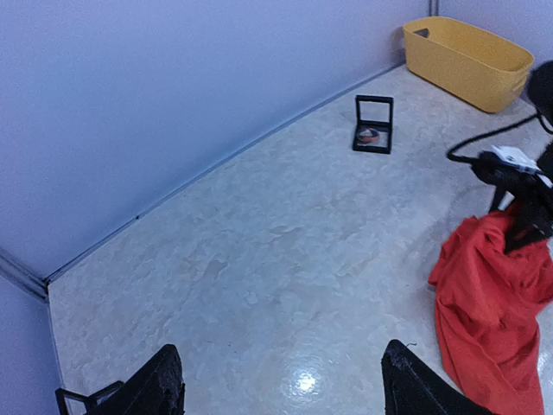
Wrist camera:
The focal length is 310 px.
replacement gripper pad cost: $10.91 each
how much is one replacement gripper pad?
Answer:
One replacement gripper pad costs $10.91.
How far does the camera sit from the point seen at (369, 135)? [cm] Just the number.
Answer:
53.2
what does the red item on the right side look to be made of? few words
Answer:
Soft fabric
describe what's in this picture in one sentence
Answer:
A pale marbled surface with light bluish walls, a yellow basket, a small black frame holding a reddish item, and a black robot gripper on the right at a crumpled red cloth.
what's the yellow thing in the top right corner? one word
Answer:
Basket
